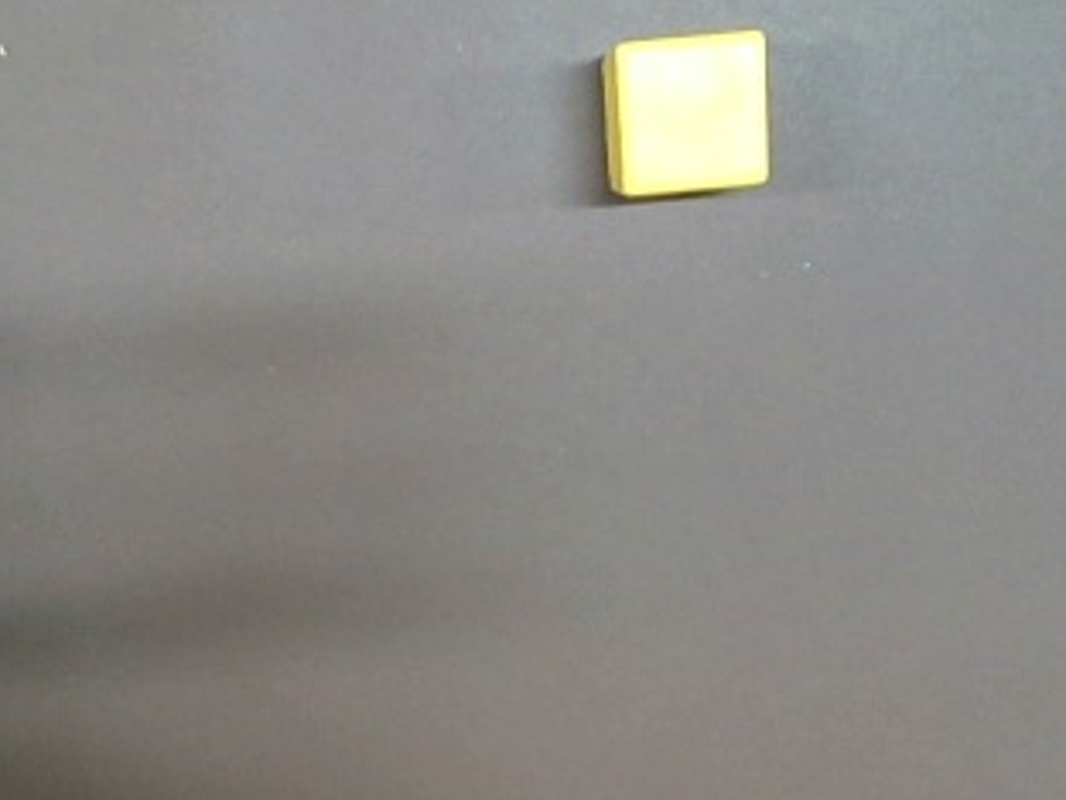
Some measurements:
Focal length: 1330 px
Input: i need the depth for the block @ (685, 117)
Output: About 45.5 cm.
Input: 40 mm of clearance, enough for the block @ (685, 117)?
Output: Nope.
